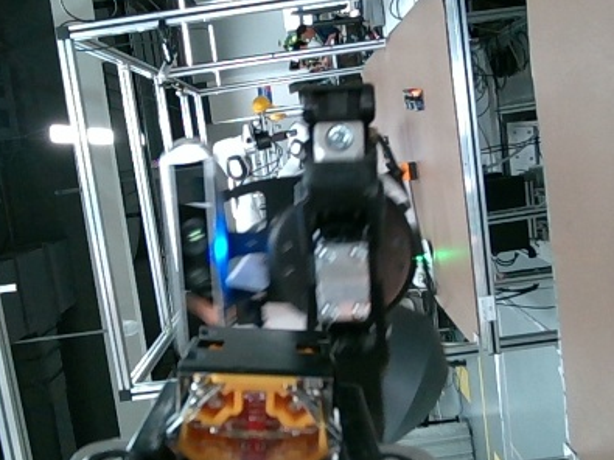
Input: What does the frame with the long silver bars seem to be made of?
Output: The frame seems to be made of metal, probably aluminium.
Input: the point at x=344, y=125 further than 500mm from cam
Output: no
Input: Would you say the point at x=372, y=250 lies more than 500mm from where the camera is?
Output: no
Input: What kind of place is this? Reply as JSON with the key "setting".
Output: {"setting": "robotics lab or workshop"}
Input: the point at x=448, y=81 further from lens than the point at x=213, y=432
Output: yes
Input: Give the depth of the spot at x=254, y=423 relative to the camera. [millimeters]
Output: roughly 137mm
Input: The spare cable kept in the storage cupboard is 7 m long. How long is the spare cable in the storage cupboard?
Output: The spare cable is 7 m long.
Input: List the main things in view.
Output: Robot gripper parts, metal frame, brown tabletop, cables, blue light
